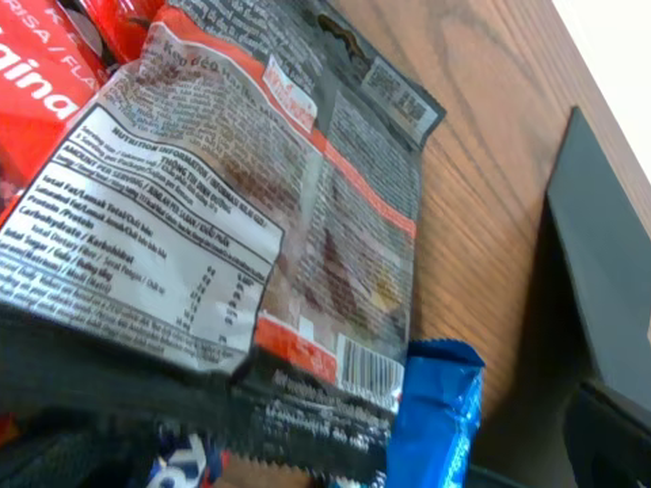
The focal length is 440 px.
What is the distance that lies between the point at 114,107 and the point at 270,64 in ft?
0.172

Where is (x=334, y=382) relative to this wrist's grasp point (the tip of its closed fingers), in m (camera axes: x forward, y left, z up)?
(0.022, 0.004, -0.003)

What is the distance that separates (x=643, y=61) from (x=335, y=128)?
1.023 ft

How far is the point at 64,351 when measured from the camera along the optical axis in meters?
0.074

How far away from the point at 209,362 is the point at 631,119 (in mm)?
415

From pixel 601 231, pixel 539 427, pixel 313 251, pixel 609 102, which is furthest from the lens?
pixel 609 102

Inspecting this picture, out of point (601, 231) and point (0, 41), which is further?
point (601, 231)

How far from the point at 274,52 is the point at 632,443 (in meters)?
0.128

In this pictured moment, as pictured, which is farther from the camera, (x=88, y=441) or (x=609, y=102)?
(x=609, y=102)

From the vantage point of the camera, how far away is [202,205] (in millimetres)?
95

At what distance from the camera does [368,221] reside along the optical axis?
14.4 cm

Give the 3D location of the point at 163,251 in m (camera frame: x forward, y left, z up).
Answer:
(0.087, 0.031, -0.001)

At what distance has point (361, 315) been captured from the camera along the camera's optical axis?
0.131m

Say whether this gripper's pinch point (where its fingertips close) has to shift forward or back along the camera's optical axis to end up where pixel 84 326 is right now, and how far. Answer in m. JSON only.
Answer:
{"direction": "back", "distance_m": 0.019}

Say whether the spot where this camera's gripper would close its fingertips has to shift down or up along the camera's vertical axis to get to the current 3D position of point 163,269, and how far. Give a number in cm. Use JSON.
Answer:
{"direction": "up", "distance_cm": 2.9}

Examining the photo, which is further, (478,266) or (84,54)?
(478,266)

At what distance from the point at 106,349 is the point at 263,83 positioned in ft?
0.256

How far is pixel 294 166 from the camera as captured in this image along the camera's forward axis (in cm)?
12.1

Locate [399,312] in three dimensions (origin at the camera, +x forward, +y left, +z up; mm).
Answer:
(145, -25, -23)

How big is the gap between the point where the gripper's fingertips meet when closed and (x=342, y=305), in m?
0.035

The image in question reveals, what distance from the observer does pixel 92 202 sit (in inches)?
3.09

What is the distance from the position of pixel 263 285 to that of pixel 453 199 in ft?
0.456

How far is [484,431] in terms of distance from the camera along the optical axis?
22.5cm

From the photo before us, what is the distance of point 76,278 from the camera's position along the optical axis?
0.076 meters

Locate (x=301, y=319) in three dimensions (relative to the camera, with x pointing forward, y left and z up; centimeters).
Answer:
(11.2, 0.6, -1.9)

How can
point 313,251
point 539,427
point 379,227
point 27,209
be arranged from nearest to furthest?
point 27,209 < point 313,251 < point 379,227 < point 539,427

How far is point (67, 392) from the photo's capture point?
2.86 inches
